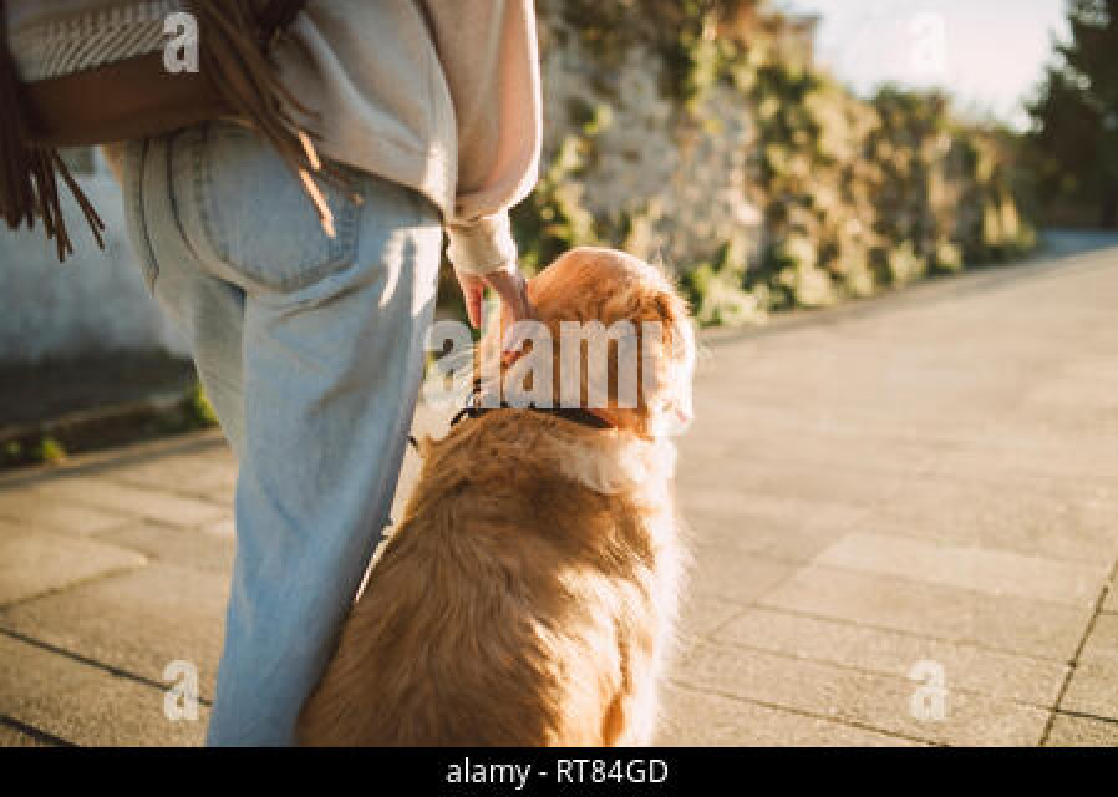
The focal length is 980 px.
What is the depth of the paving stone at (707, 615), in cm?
324.6
